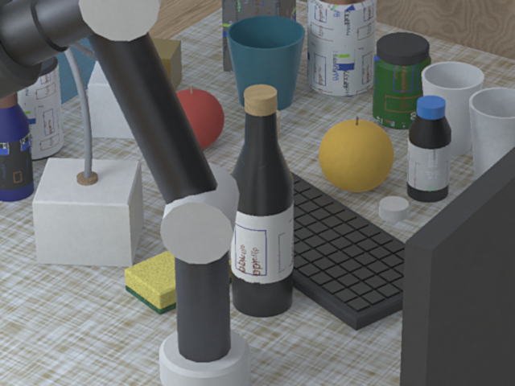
(1) Quick one: depth of the bottle at (x=262, y=213)? Roughly is fine.
Solution: 1.7 m
(2) Give me the depth of the cap at (x=393, y=209). Roughly is fine.
Solution: 1.9 m
(3) From the camera, how far is the spot at (x=472, y=72)? Roughly is fine.
Solution: 2.0 m
